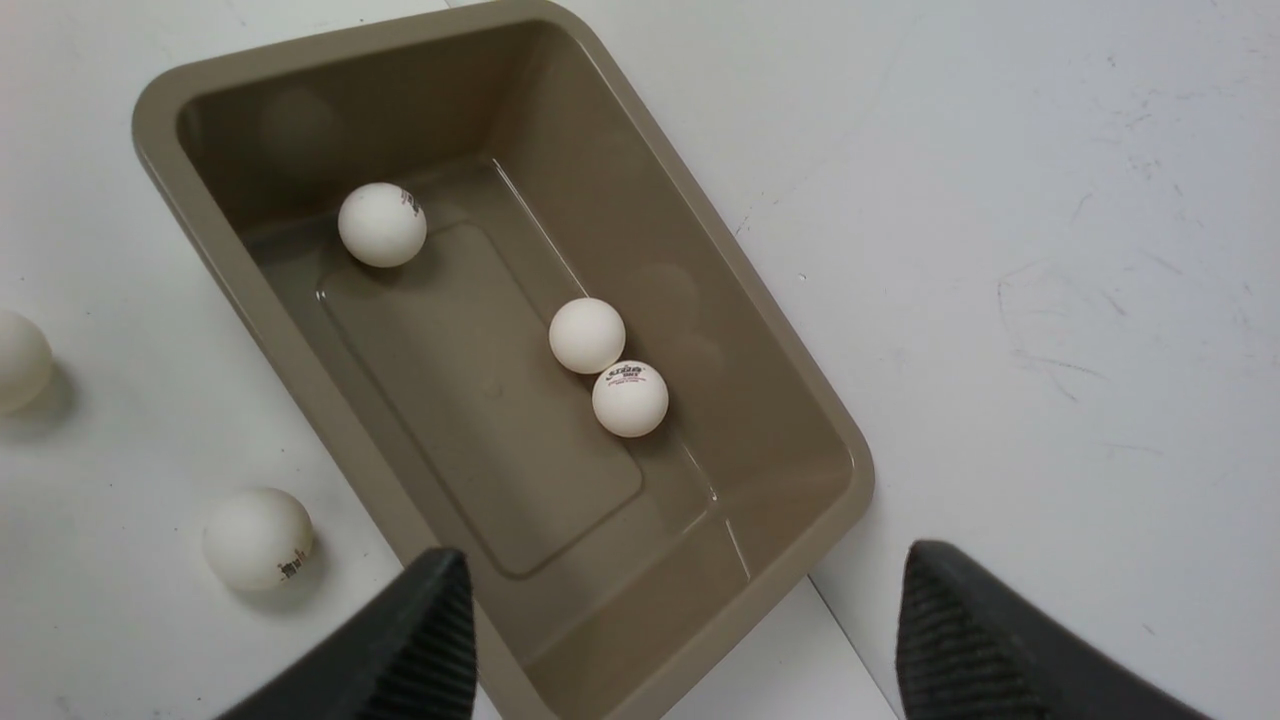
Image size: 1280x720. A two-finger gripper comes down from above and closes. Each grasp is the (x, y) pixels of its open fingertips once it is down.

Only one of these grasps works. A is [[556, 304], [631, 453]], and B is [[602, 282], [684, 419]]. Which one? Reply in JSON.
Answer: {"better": "A", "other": "misses"}

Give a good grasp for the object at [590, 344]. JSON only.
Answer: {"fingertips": [[556, 304], [638, 449]]}

